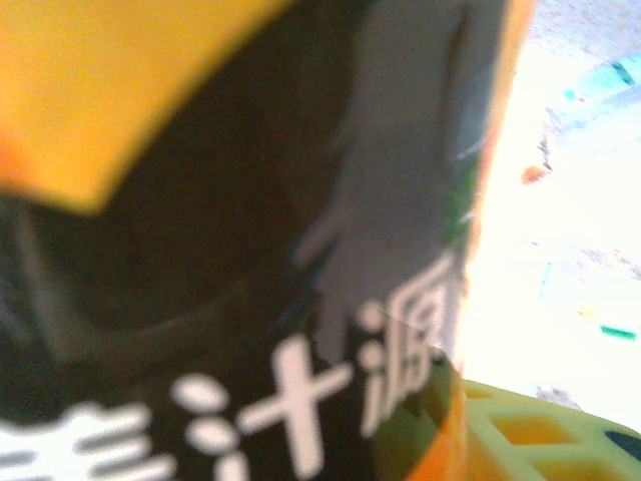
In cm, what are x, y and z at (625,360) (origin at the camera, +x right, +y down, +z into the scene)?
(20.6, 7.9, 26.4)

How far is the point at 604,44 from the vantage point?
0.385 m

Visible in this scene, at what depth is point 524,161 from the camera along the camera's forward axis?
1.244 ft

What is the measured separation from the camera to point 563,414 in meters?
0.068

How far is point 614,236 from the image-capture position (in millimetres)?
302

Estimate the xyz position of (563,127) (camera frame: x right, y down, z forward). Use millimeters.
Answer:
(194, -94, 312)

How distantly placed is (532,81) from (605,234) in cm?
20.1

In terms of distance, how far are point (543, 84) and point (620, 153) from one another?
0.123m

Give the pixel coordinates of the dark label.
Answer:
(250, 331)

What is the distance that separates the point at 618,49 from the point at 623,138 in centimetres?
12.2

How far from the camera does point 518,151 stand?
389mm

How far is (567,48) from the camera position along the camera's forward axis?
0.409 meters

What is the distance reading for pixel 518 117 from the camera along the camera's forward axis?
0.408m

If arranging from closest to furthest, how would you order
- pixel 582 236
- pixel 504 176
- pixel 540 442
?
pixel 540 442 < pixel 582 236 < pixel 504 176

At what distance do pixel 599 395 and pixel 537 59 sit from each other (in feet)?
1.148

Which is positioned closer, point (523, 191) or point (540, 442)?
point (540, 442)

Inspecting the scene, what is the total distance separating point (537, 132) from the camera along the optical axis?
0.386m

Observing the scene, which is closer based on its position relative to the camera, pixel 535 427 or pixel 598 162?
pixel 535 427
